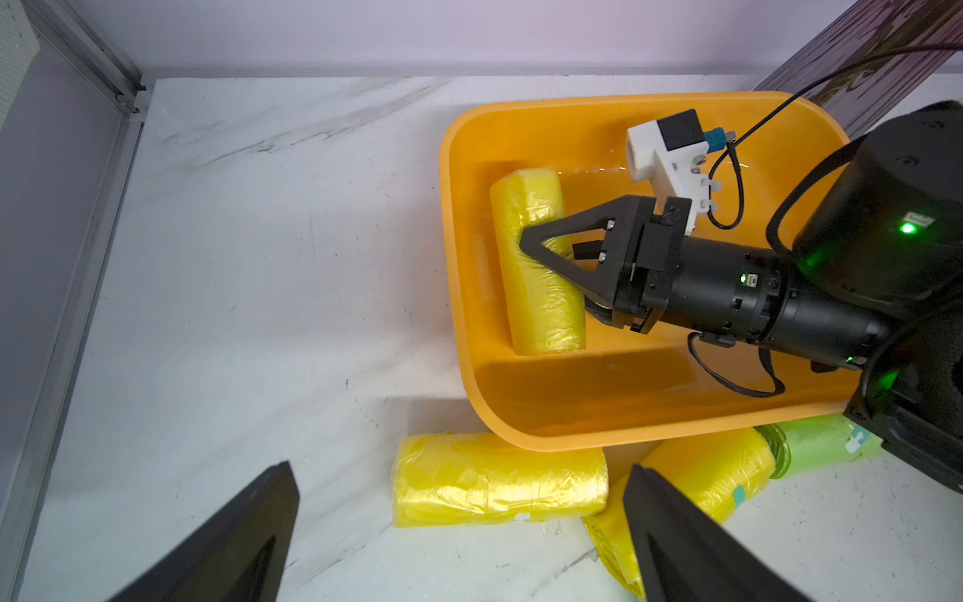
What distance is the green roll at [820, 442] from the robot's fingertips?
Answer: 271 mm
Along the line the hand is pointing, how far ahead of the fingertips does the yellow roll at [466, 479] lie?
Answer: 77 mm
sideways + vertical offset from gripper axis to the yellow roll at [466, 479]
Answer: left: 6 mm, down: 102 mm
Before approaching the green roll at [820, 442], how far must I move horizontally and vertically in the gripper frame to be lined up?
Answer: right: 233 mm, down: 96 mm
